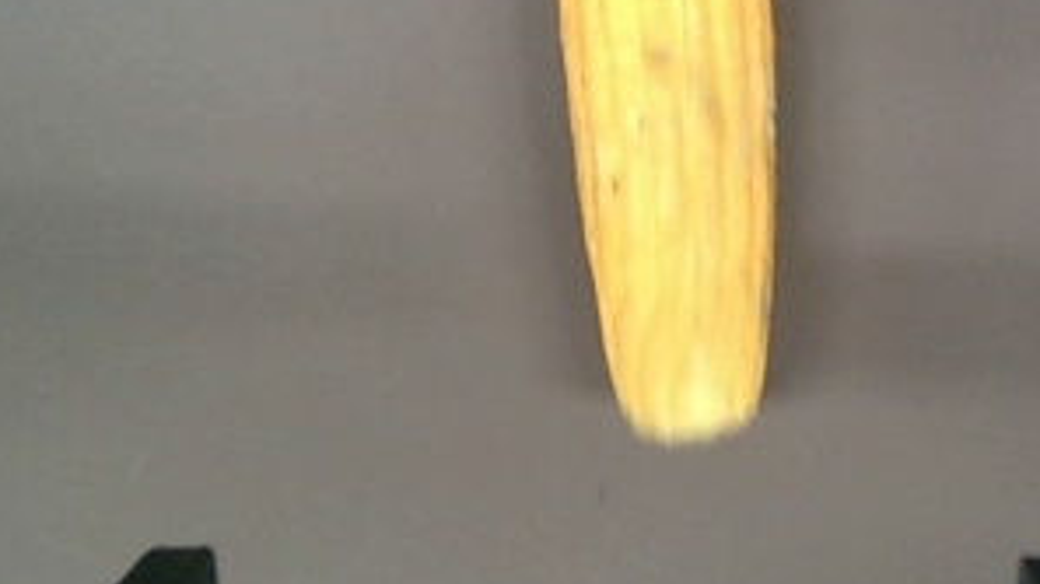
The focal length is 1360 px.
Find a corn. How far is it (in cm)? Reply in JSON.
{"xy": [674, 127], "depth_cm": 31.7}
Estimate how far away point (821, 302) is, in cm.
37.3
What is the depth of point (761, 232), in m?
0.334
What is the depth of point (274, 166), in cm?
36.7
